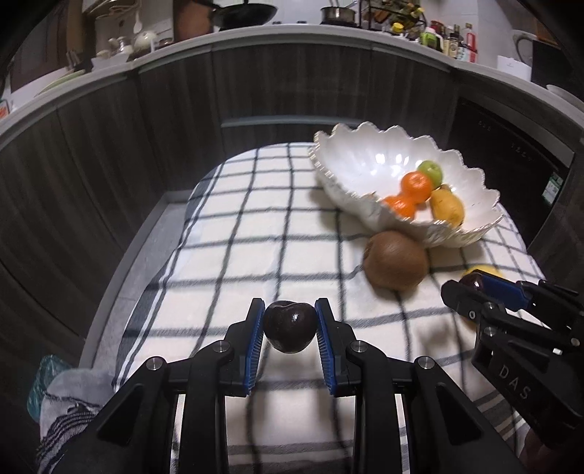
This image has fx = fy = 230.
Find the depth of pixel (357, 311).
0.187 m
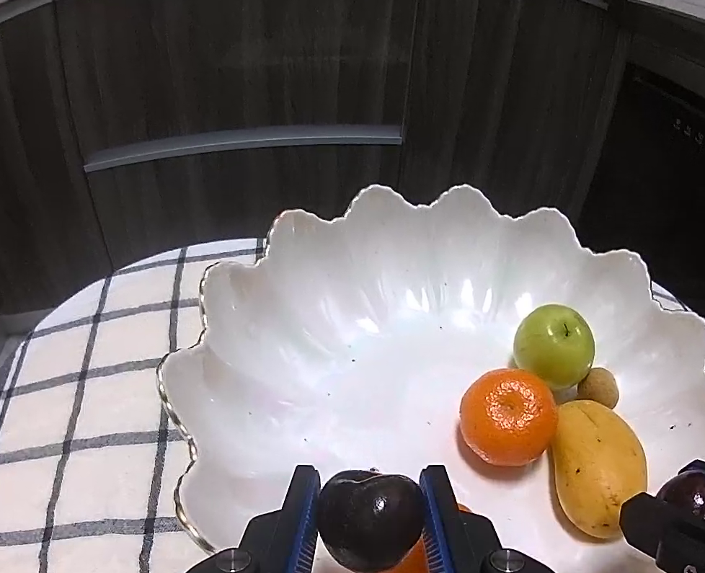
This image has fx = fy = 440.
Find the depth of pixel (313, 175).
0.796 m
